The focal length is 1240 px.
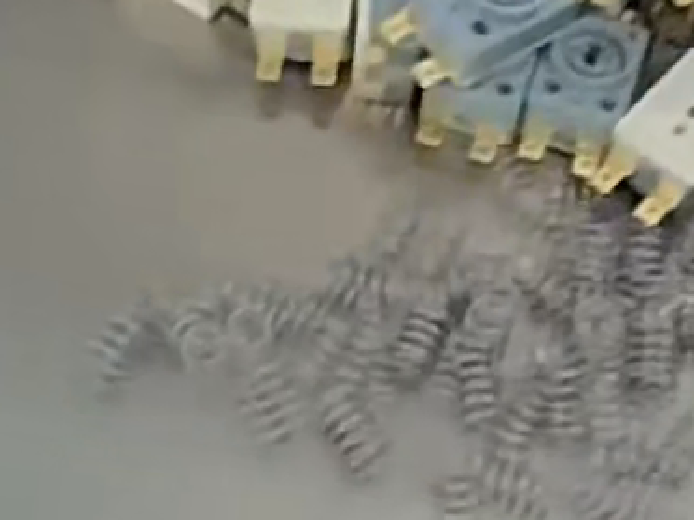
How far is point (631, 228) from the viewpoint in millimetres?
321

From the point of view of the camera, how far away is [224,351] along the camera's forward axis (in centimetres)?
29.3

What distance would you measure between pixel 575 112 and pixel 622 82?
0.054ft

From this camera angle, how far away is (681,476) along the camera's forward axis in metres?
0.294

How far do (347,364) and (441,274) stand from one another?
3.5 cm

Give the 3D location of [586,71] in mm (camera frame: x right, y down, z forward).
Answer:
(64, -51, 332)

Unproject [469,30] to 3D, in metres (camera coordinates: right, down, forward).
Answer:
(0.031, -0.057, 0.309)

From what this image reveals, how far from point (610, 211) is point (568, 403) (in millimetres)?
60

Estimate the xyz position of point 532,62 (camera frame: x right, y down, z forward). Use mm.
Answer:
(50, -53, 334)

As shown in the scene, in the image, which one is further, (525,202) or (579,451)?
(525,202)

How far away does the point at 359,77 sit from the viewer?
0.337 m

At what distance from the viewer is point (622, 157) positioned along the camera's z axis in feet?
1.073

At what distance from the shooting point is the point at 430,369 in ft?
0.976

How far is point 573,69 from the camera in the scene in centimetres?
33.2

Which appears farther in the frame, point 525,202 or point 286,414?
point 525,202

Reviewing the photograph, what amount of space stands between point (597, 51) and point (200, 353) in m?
0.137

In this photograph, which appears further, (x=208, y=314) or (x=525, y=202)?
(x=525, y=202)

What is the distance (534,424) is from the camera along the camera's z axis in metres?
0.297

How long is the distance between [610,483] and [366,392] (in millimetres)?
61

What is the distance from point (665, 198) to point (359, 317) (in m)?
0.086

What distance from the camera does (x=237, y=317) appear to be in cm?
29.6
